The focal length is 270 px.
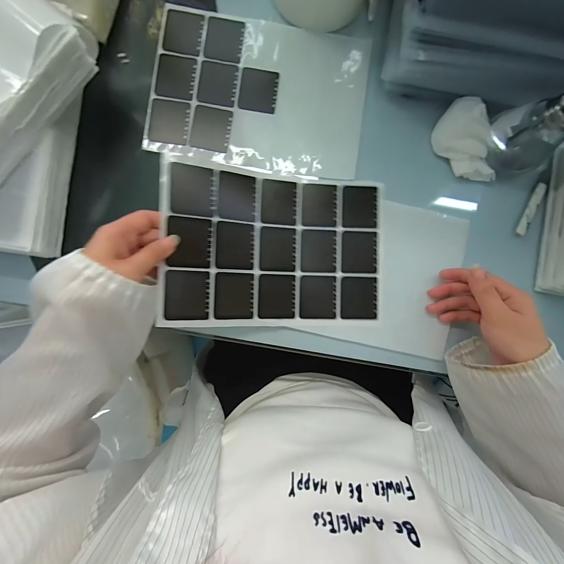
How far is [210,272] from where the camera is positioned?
1.035 feet

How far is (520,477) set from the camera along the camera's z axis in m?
0.295

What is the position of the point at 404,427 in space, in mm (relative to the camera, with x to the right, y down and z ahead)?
(126, 150, 281)

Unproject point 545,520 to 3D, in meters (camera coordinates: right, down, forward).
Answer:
(0.231, 0.209, 0.239)

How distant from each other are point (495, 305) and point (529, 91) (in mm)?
309

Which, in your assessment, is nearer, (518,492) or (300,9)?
(518,492)

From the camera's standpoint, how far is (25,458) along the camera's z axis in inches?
9.55

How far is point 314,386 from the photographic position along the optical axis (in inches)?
14.98

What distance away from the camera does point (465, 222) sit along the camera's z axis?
1.148ft

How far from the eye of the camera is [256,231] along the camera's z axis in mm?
335

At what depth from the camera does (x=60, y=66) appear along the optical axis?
0.874ft

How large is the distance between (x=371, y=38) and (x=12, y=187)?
47.5 cm

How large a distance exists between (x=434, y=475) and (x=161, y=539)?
20.7cm

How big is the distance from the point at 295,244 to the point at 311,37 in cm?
28.2

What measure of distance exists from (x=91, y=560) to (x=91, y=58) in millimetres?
442

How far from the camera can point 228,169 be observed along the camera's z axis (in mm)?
320

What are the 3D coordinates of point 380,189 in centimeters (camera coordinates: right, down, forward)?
(12.8, -12.1, 35.7)

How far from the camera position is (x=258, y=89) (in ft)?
1.164

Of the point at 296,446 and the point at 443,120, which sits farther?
the point at 443,120

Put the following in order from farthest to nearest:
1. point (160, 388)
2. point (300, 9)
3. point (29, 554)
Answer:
point (160, 388)
point (300, 9)
point (29, 554)

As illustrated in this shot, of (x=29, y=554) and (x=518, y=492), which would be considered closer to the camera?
(x=29, y=554)

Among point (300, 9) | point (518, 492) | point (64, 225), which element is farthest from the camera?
point (300, 9)

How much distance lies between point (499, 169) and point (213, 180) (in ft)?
1.242
